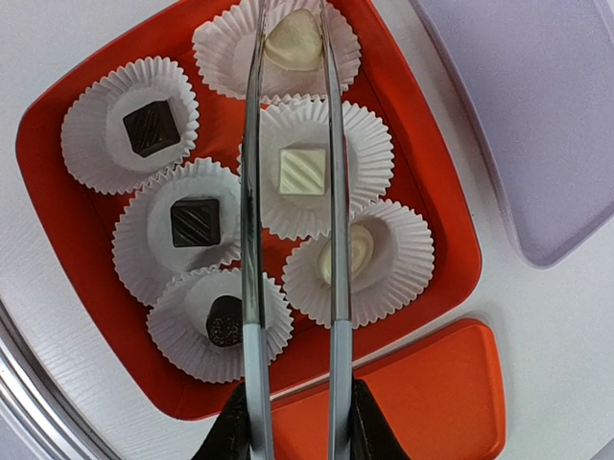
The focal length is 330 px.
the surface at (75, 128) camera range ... 15.0 cm
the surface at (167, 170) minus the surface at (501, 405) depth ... -6.4 cm
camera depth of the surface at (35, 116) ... 12.1 cm
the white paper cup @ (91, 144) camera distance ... 16.3 cm
